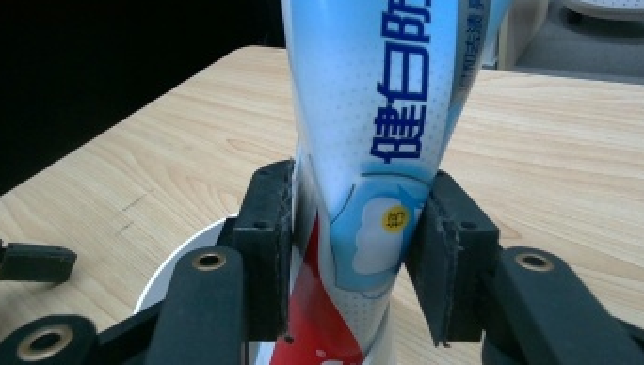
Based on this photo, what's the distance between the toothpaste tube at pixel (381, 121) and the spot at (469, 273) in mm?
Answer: 31 millimeters
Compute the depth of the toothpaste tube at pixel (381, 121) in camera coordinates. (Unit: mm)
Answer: 72 millimeters
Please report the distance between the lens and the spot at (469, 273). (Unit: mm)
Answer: 73 millimeters
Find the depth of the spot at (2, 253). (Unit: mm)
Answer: 254 millimeters
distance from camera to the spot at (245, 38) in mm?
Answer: 1599 millimeters
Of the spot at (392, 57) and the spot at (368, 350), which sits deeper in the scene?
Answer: The spot at (368, 350)
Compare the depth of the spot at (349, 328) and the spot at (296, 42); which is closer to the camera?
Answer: The spot at (296, 42)
